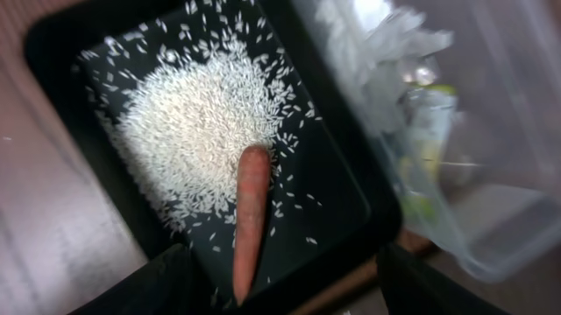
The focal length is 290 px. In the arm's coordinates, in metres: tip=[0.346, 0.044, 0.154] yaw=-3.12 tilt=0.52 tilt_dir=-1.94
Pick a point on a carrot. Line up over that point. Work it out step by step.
Carrot: at (254, 167)
Going straight down, the gripper lands at: (245, 204)
Offset right in the picture ≈ 0.007 m
Offset up in the picture ≈ 0.030 m
Picture right, in the arm's axes = (cos(yaw), sin(yaw)) = (cos(-3.12), sin(-3.12)) = (-1.000, -0.022)
Picture up, in the arm's axes = (-sin(yaw), cos(yaw)) = (0.022, -1.000)
Move = offset right × picture right + offset up × picture up = 0.007 × (-1.000, -0.022) + 0.030 × (0.022, -1.000) = (-0.006, -0.030) m
Goal = tip + move = (0.346, 0.044) + (-0.006, -0.030) = (0.340, 0.014) m
Distance to move = √((-0.006)² + (-0.030)²) = 0.031 m
Already lined up (within 0.02 m)? 0.031 ≥ 0.02, so no
